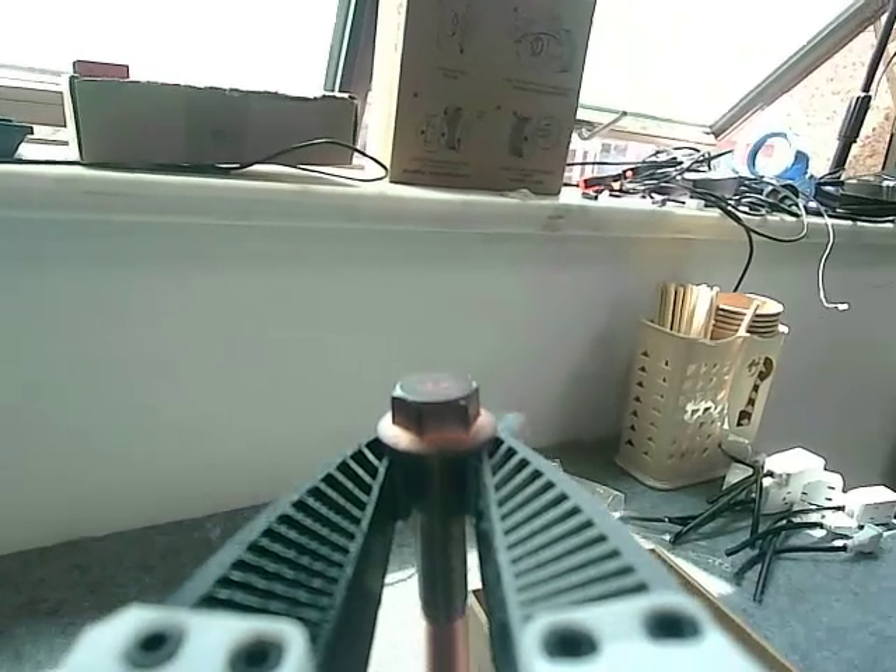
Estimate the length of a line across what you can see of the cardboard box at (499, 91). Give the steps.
Physical size ≈ 19.3 cm
Opposite edges: (373, 82), (576, 97)
Apparent size = √((576 - 373)² + (97 - 82)²) = 204 px
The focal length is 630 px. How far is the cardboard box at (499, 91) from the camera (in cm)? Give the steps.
Depth = focal length × physical size / apparent size = 630 × 19.3 / 204 = 59.6 cm
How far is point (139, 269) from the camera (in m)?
0.43
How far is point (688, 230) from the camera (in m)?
0.65
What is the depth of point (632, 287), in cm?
66.9
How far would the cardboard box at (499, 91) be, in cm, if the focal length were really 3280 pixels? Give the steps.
Depth = focal length × physical size / apparent size = 3280 × 19.3 / 204 = 310.3 cm
